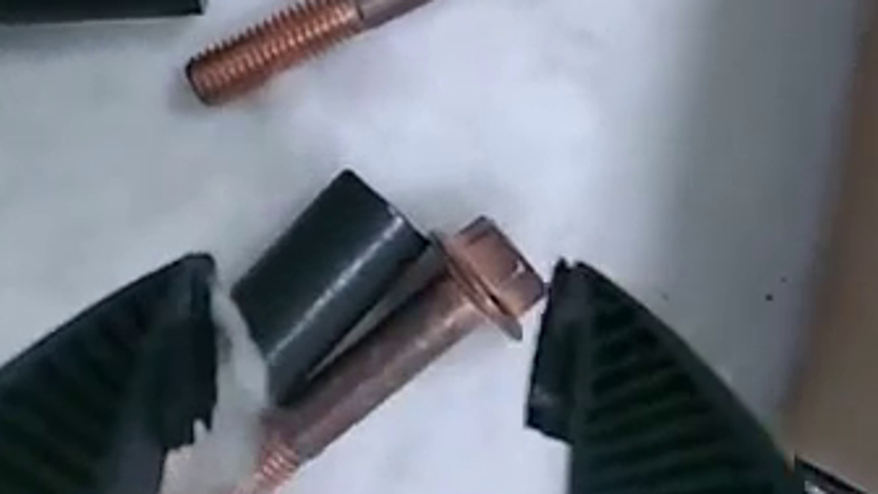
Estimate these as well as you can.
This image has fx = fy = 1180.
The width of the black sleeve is 1.7 centimeters.
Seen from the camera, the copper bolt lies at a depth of 17.4 centimeters.
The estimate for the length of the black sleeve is 2.8 centimeters.
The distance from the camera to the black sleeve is 17.1 centimeters.
